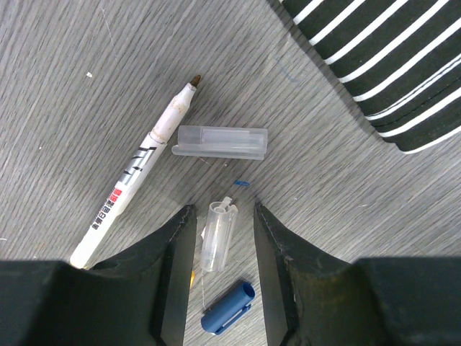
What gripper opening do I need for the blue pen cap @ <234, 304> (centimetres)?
1.5 centimetres

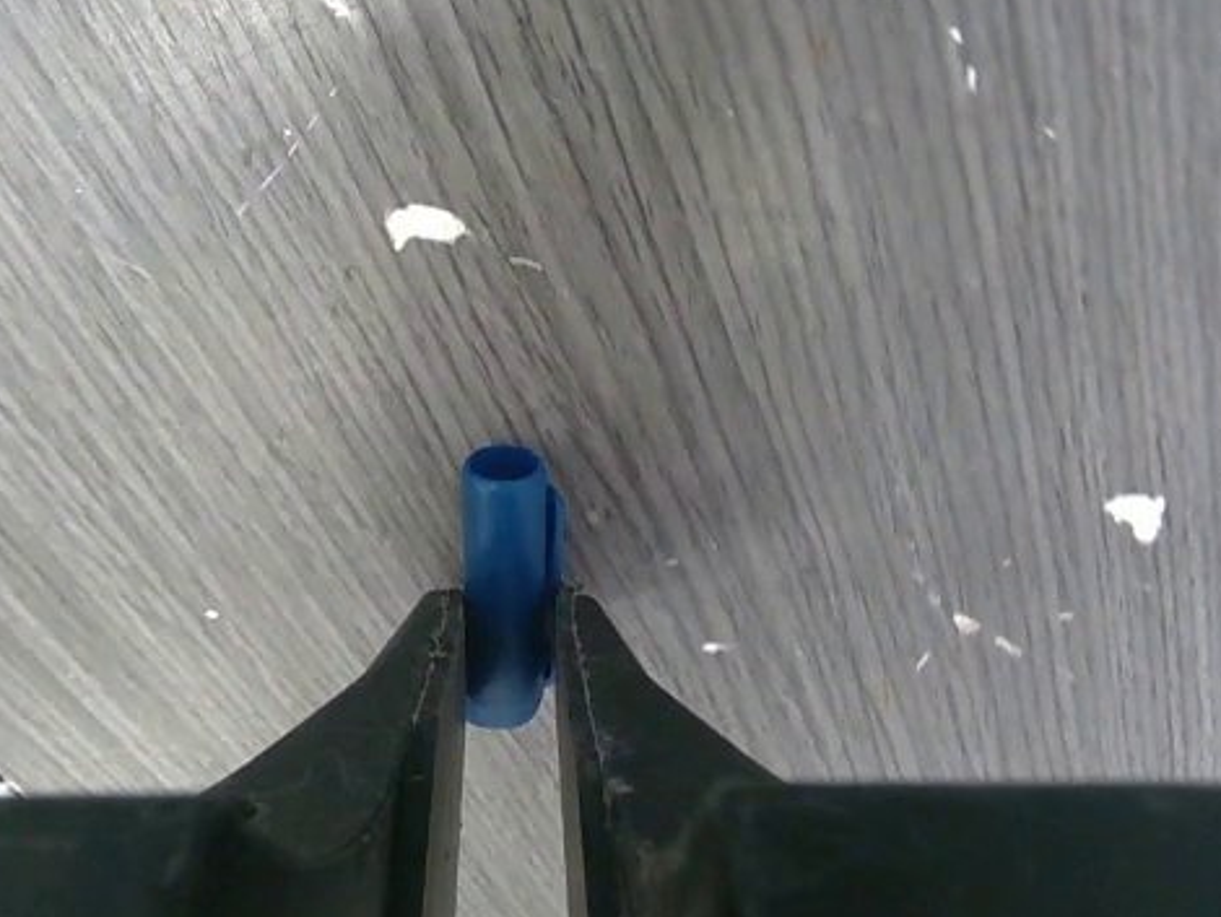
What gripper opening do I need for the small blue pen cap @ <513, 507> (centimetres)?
1.4 centimetres

